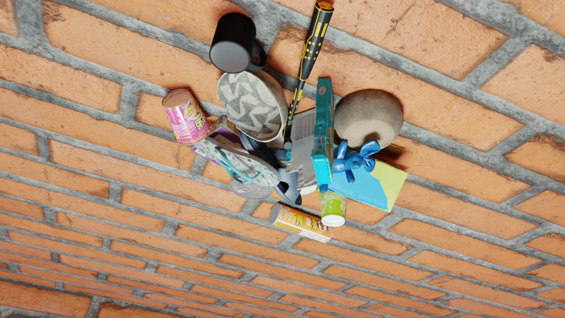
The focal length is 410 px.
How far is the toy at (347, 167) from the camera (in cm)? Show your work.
Edge pixels: (320, 192), (377, 141)
True span parallel to the image plane ≈ 18.0 cm
Span in pixels = √((377 − 320)² + (192 − 141)²) = 76 px
Depth = focal length × true span / span in pixels = 410 × 18.0 / 76 = 97.1 cm
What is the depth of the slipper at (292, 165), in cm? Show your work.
Edge pixels: (280, 134), (317, 187)
True span parallel to the image plane ≈ 17.3 cm
Span in pixels = √((317 − 280)² + (187 − 134)²) = 65 px
Depth = focal length × true span / span in pixels = 410 × 17.3 / 65 = 109.1 cm
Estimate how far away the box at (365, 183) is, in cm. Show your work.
Edge pixels: (333, 165), (399, 192)
True span parallel to the image plane ≈ 18.4 cm
Span in pixels = √((399 − 333)² + (192 − 165)²) = 71 px
Depth = focal length × true span / span in pixels = 410 × 18.4 / 71 = 106.3 cm
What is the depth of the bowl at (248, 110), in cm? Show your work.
Edge pixels: (261, 70), (261, 142)
True span parallel to the image plane ≈ 15.8 cm
Span in pixels = 142 − 70 = 72 px
Depth = focal length × true span / span in pixels = 410 × 15.8 / 72 = 90.0 cm
